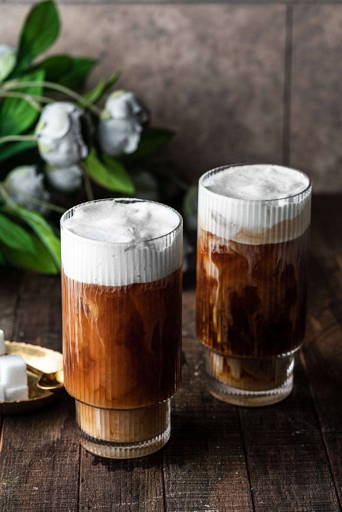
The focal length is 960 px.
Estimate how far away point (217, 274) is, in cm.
62.2
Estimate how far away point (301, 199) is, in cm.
60.4
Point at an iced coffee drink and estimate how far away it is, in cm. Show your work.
Position in the image: (122, 322)
Edge pixels: (120, 199), (122, 457)
Size in pixels = sqrt((122 - 120)^2 + (457 - 199)^2) = 258 px
Real size ≈ 15.3 cm
Distance = focal length * real size / size in pixels = 960 * 15.3 / 258 = 56.9 cm
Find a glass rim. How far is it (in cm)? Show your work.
Position in the image: (120, 200)
Edge pixels: (60, 220), (182, 218)
Size in pixels = sqrt((182 - 60)^2 + (220 - 218)^2) = 122 px
Real size ≈ 7.6 cm
Distance = focal length * real size / size in pixels = 960 * 7.6 / 122 = 59.8 cm
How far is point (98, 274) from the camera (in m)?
0.551
